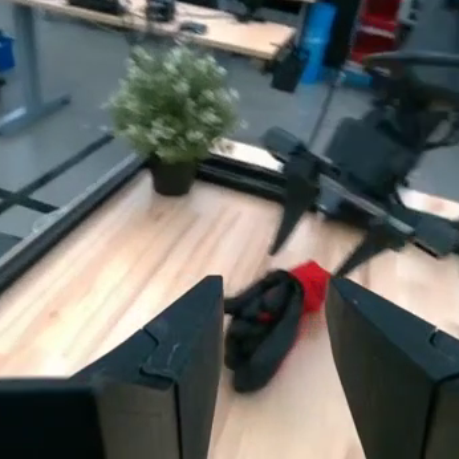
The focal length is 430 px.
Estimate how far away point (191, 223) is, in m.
0.63
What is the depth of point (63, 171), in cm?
229.1
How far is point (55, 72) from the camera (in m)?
3.45
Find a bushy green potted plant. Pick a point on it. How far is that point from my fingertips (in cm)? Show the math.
Where the fingertips would meet: at (278, 299), depth ≈ 11.0 cm
Bushy green potted plant: at (171, 105), depth ≈ 56.6 cm
Ahead = object depth − fingertip depth = 56.6 − 11.0 = 45.6 cm
Right of the fingertips ≈ -9.8 cm
Down from the fingertips ≈ -17.5 cm
Distance = √(ahead² + right² + down²) = √(45.6² + (-9.8)² + (-17.5)²) = 49.8 cm
